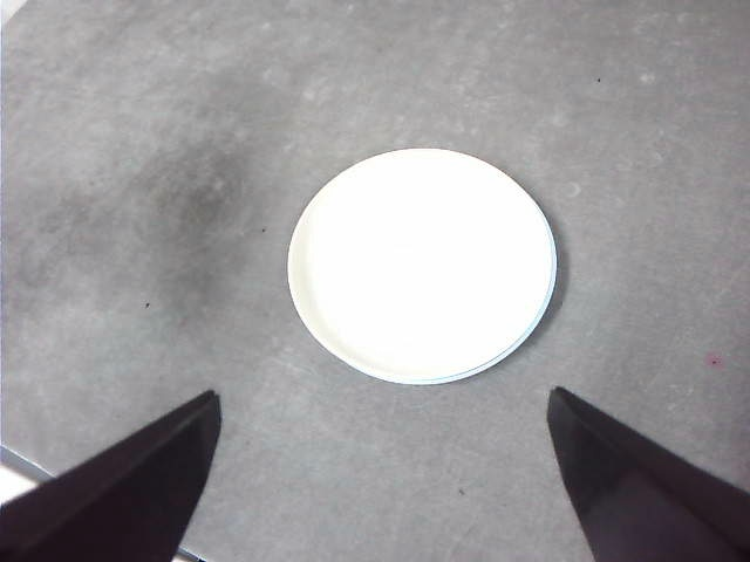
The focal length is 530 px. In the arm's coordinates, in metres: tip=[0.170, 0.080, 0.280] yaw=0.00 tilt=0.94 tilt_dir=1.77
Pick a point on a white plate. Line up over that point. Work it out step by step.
White plate: pixel (422, 264)
Going straight down, the gripper lands at: (483, 531)
Error right in the picture ≈ -0.031 m
Error up in the picture ≈ 0.199 m
Picture right, in the arm's axes = (cos(yaw), sin(yaw)) = (cos(0.00), sin(0.00)) = (1.000, 0.000)
Picture up, in the arm's axes = (-sin(yaw), cos(yaw)) = (0.000, 1.000)
Move = error right * picture right + error up * picture up = -0.031 * (1.000, 0.000) + 0.199 * (0.000, 1.000) = (-0.031, 0.199) m
Target = tip + move = (0.170, 0.080) + (-0.031, 0.199) = (0.139, 0.279) m
Length of the move = sqrt((-0.031)^2 + 0.199^2) = 0.201 m
Lined up before the move (within 0.02 m)? 0.201 >= 0.02, so no
